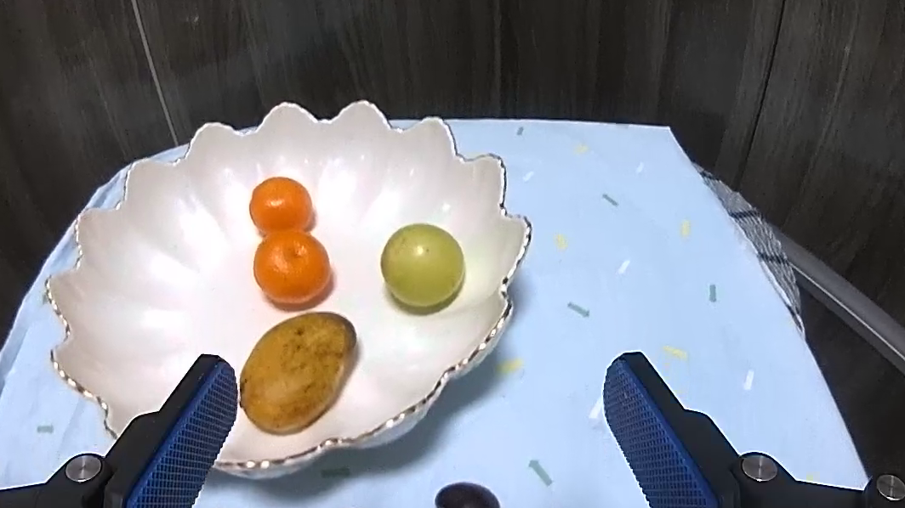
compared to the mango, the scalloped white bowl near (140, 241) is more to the left in this shot.
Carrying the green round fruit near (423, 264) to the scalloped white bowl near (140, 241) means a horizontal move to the left in the frame.
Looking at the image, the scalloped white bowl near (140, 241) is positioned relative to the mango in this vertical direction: up.
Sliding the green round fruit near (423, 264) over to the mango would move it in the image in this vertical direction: down.
